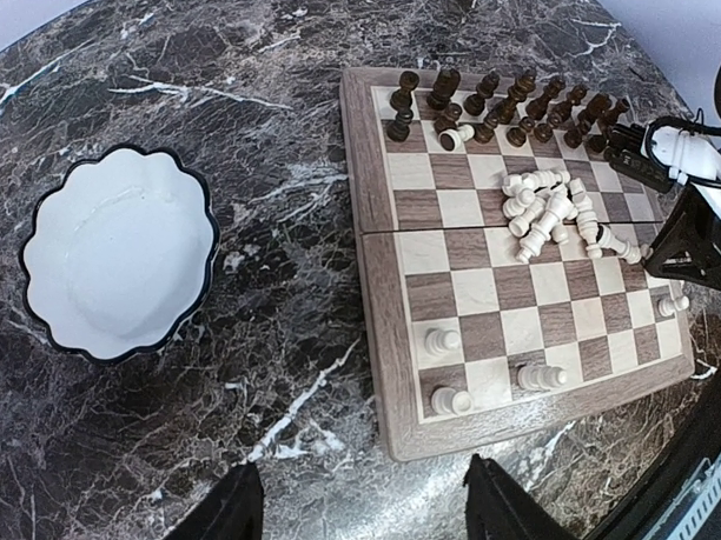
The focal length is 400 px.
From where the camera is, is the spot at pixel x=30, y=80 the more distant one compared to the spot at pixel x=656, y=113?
no
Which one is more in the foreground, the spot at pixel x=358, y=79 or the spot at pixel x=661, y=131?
spot at pixel x=661, y=131
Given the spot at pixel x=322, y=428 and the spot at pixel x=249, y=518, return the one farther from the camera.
spot at pixel x=322, y=428
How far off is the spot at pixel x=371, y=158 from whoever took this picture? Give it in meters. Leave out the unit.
0.271
